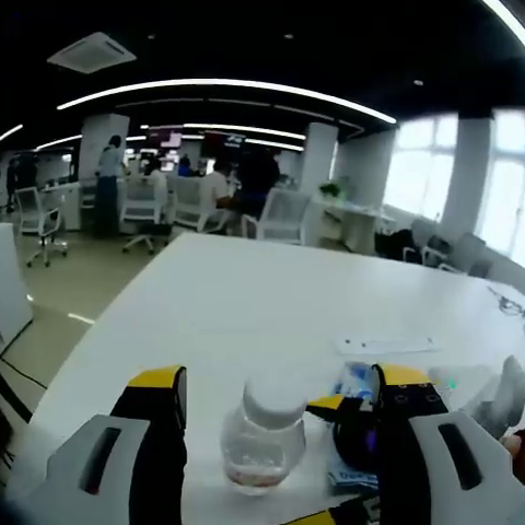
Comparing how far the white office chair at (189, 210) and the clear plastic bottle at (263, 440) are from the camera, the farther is the white office chair.
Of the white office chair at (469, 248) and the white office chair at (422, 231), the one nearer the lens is the white office chair at (469, 248).
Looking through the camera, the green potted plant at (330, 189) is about 343.9 centimeters away.
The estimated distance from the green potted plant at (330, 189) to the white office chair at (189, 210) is 220.2 centimeters.
